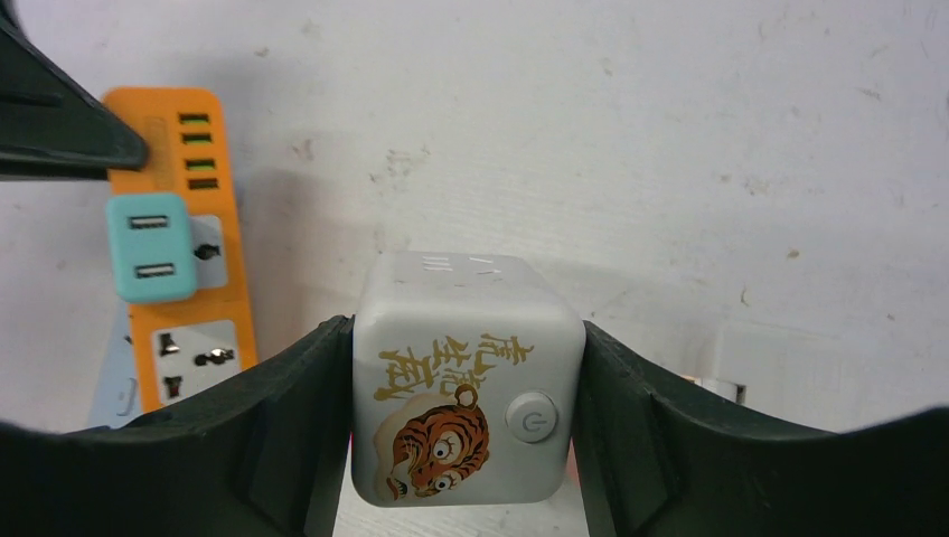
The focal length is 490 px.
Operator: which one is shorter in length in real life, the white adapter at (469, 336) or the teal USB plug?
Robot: The teal USB plug.
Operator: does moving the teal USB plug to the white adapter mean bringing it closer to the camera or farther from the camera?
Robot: Closer.
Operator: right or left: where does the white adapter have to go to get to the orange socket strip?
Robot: Left.
